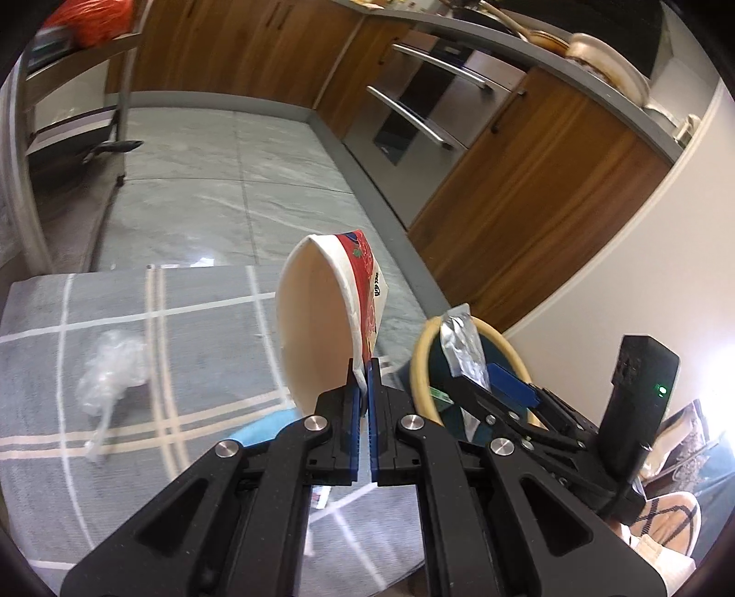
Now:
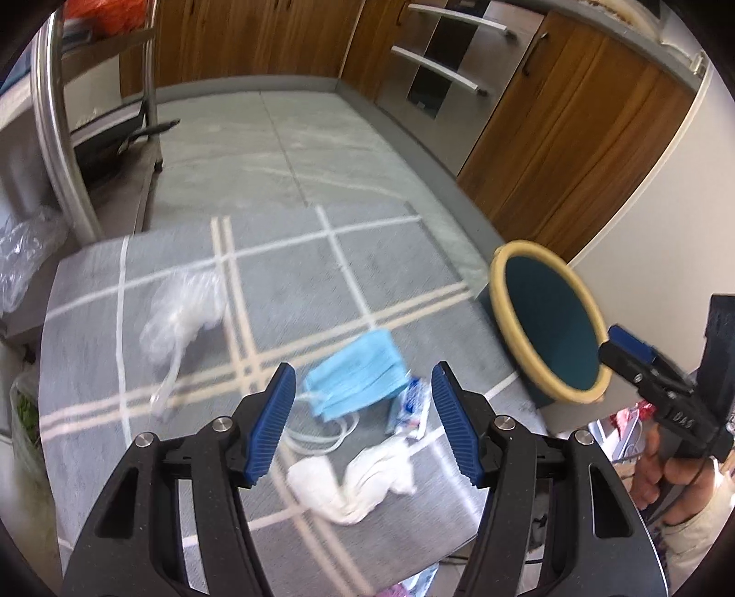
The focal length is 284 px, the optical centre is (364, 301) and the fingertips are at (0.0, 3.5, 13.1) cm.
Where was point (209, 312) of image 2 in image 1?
[134, 377]
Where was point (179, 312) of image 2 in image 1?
[108, 375]
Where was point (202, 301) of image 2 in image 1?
[128, 366]
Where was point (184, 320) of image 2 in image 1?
[112, 382]
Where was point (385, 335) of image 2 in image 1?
[293, 413]
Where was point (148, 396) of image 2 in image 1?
[83, 440]
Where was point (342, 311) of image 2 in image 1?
[258, 381]
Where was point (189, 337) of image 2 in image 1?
[117, 397]
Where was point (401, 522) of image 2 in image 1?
[303, 577]
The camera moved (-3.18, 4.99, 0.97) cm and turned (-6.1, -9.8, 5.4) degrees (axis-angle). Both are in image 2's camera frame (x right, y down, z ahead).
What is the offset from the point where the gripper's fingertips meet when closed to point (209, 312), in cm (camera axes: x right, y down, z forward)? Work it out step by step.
Match in image 1: (134, 377)
Lens distortion: too large to triangulate
Depth ≈ 19.4 cm
Right of the camera ≈ -11.8 cm
Down from the camera ≈ 0.9 cm
Offset = (right, down, depth) - fingertips = (-11.8, 0.9, 19.4) - (0.0, 3.5, 13.1) = (-11.8, -2.6, 6.3) cm
Would closing now pinch that exact spot? no
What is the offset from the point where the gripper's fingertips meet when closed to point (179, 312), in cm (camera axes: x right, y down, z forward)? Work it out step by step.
Match in image 1: (108, 375)
Lens distortion: too large to triangulate
Depth ≈ 17.9 cm
Right of the camera ≈ -13.8 cm
Down from the camera ≈ 0.9 cm
Offset = (right, down, depth) - fingertips = (-13.8, 0.9, 17.9) - (0.0, 3.5, 13.1) = (-13.8, -2.6, 4.8) cm
Would closing now pinch that exact spot? no
